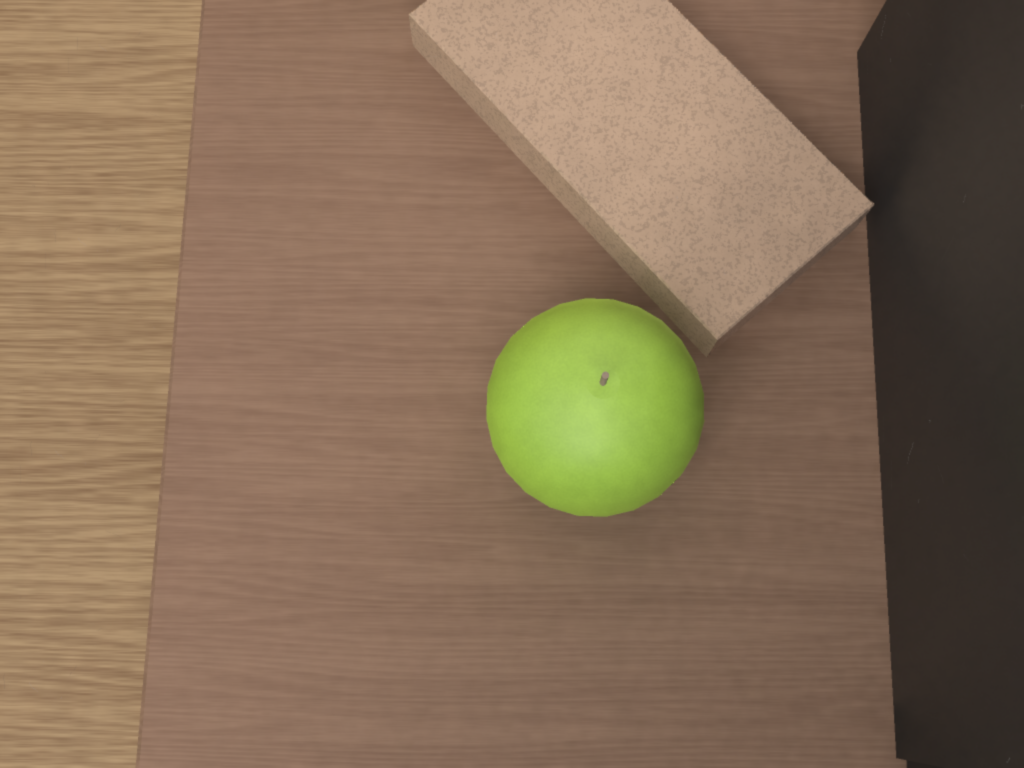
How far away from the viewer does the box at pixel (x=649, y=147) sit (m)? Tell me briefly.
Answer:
Depth: 0.489 m.
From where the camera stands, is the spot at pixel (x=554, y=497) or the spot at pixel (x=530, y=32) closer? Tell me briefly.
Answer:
The nearer one is the spot at pixel (x=554, y=497).
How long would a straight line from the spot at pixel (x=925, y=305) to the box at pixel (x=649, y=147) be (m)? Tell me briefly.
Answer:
I get 0.131 m.
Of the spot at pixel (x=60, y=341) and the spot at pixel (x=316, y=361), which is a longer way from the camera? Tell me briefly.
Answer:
the spot at pixel (x=60, y=341)
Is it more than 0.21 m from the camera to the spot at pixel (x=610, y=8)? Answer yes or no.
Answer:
yes
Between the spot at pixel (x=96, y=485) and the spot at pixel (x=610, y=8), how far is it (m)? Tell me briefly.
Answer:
About 0.773 m, straight-line.
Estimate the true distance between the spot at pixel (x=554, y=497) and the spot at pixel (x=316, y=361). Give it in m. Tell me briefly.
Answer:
About 0.128 m, straight-line.
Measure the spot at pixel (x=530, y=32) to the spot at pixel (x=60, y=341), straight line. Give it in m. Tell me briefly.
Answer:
Straight line: 0.774 m.
